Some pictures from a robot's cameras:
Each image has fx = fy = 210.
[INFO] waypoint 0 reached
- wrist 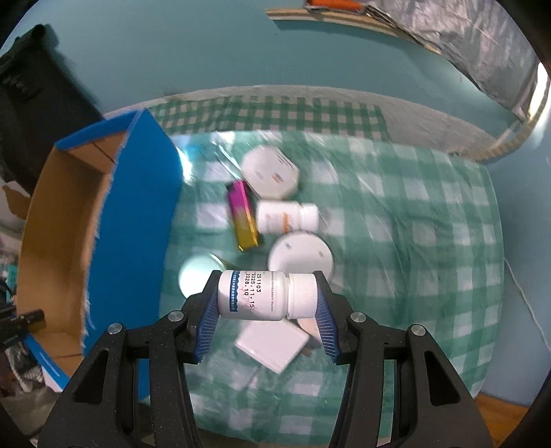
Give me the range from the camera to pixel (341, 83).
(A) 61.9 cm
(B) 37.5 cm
A

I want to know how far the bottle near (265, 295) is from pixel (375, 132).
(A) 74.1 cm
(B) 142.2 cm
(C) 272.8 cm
A

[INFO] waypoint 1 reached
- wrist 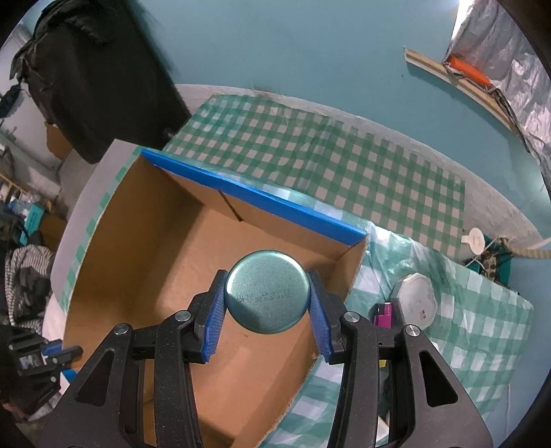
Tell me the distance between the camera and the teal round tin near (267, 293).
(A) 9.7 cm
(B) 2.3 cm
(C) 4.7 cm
A

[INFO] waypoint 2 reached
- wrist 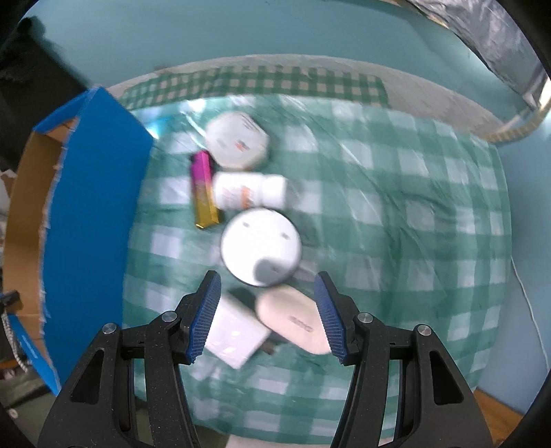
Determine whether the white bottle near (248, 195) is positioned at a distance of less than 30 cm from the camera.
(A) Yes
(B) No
A

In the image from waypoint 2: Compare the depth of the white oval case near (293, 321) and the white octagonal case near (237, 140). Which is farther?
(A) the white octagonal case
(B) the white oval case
A

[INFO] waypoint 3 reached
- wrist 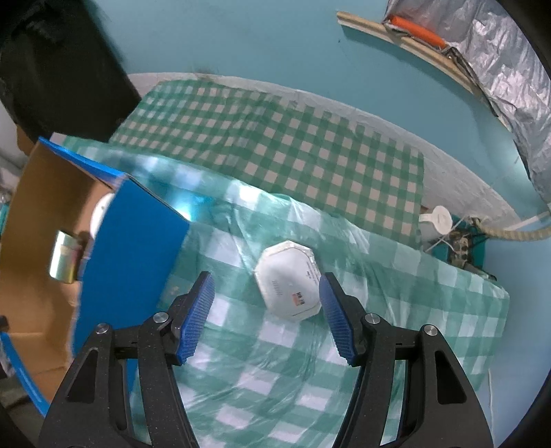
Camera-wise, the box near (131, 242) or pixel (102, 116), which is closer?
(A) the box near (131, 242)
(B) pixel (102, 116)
A

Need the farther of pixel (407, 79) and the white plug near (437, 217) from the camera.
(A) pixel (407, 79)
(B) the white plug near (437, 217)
B

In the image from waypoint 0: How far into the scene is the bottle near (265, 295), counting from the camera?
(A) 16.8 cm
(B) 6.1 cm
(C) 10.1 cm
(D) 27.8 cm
C

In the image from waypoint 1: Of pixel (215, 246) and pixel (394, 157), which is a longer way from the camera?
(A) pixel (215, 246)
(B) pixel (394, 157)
B

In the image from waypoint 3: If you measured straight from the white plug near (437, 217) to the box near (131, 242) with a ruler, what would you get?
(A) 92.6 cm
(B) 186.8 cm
A

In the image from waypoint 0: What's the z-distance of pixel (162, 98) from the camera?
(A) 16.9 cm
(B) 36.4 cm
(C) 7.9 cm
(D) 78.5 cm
D

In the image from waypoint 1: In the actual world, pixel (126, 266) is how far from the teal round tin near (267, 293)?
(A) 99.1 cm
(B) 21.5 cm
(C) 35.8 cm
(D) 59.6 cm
B

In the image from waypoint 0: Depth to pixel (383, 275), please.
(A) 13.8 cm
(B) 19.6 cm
B

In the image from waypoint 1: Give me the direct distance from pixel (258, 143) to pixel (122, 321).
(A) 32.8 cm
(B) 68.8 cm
B

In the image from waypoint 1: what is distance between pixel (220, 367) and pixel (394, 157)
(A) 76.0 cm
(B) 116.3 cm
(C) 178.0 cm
A

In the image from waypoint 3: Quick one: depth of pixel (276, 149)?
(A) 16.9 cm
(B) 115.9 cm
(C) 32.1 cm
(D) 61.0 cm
D

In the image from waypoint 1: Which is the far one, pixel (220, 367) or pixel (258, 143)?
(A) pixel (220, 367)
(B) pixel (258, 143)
B

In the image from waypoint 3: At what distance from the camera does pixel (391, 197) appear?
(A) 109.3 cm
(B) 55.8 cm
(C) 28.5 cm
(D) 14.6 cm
B

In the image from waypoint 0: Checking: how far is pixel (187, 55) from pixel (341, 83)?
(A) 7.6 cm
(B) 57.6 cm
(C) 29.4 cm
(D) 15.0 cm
B

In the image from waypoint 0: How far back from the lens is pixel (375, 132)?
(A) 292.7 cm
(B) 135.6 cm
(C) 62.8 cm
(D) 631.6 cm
C

